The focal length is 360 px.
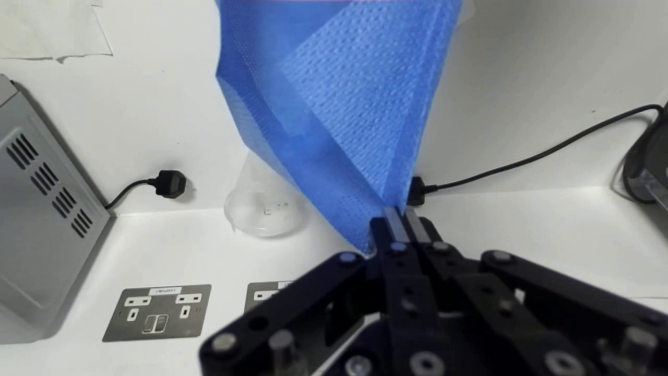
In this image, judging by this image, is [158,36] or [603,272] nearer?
[158,36]

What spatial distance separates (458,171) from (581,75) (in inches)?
8.67

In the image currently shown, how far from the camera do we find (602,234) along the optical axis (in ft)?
1.973

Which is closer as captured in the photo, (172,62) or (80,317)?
(172,62)

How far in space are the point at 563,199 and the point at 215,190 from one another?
0.638 metres

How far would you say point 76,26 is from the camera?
445 millimetres

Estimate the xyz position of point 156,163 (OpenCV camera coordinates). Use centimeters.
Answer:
(-28.9, -4.1, 60.0)

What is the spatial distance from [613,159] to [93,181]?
0.909 metres

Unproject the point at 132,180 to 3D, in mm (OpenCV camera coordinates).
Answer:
(-345, -12, 628)

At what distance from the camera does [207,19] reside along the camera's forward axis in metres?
0.444

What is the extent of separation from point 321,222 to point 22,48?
488 mm

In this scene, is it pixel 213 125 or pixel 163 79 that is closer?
pixel 163 79

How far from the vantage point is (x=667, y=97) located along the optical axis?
539mm

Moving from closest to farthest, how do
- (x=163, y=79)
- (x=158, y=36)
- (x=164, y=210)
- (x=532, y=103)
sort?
(x=158, y=36)
(x=163, y=79)
(x=532, y=103)
(x=164, y=210)

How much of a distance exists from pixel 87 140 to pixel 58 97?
0.247ft

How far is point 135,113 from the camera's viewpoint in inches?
21.00

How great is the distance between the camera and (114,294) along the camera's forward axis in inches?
22.50

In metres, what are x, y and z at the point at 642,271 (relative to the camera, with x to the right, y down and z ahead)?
(0.485, 0.130, 0.553)

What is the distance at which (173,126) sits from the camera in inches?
21.70

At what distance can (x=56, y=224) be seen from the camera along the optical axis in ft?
1.757

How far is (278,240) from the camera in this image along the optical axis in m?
0.627

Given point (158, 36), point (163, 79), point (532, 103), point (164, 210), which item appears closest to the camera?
point (158, 36)

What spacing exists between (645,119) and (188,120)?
0.716m
